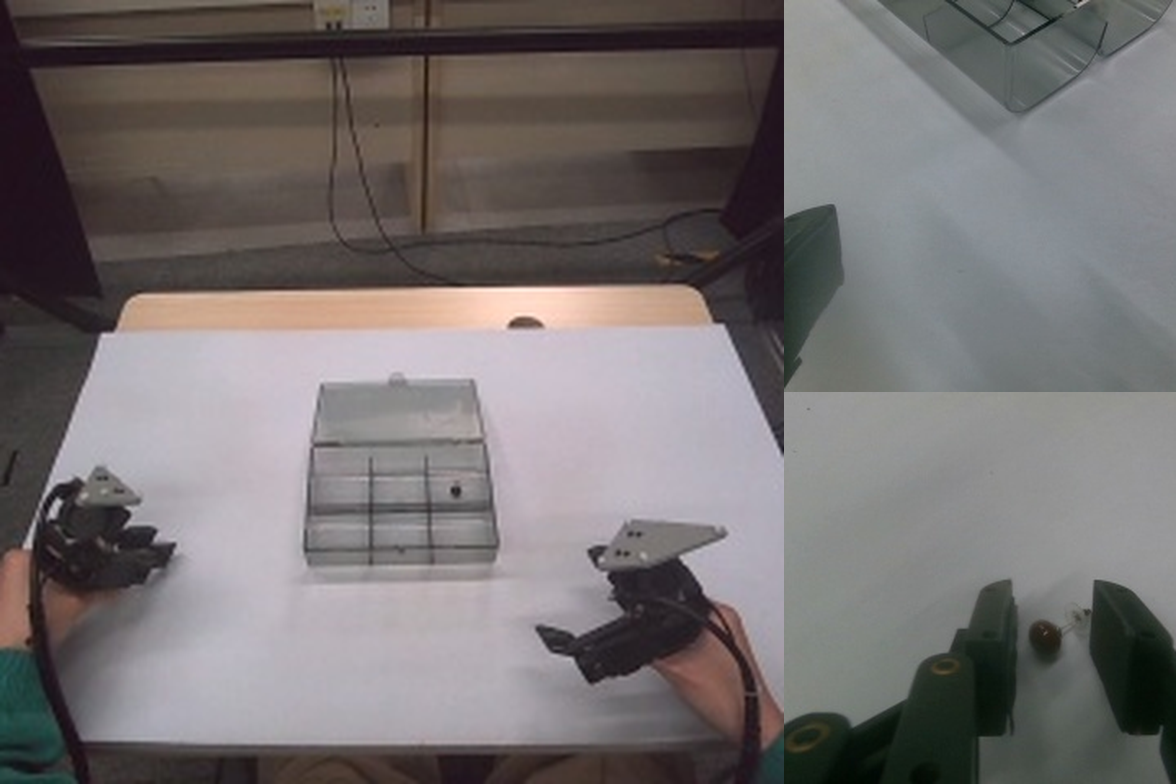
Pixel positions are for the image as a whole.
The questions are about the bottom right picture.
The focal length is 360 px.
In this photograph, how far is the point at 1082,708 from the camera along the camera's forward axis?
10.4 cm

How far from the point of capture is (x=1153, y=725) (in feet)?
0.231

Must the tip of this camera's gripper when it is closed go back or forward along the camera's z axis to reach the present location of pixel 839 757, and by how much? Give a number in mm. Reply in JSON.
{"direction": "back", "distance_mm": 58}

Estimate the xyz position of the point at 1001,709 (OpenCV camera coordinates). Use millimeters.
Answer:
(5, 25, 73)

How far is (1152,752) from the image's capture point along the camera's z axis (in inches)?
3.82

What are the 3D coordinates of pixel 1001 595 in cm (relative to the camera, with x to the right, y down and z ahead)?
(0.6, 0.2, 9.0)

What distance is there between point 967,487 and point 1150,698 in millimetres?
99

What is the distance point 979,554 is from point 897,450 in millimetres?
59

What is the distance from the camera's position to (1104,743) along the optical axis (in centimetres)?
10.0

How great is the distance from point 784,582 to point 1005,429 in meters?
0.101

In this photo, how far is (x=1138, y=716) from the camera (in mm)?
71

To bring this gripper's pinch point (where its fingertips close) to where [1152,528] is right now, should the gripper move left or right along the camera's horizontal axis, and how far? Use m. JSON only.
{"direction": "right", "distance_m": 0.039}

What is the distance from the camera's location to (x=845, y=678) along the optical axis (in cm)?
11.8

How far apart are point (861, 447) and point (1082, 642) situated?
0.117m

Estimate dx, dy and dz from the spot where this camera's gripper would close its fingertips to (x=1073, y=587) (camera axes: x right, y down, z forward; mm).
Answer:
(10, -8, 5)

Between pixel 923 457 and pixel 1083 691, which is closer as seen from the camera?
pixel 1083 691

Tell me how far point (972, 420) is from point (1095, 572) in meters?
0.082

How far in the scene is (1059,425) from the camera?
0.141 meters

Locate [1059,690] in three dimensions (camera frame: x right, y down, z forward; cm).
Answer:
(2.4, 3.1, 10.7)

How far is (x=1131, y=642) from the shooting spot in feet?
0.223

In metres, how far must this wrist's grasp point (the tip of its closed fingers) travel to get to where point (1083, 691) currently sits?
0.027

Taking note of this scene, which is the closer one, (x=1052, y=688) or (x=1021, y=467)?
(x=1052, y=688)

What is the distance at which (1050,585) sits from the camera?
0.389 feet

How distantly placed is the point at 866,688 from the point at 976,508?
0.236ft
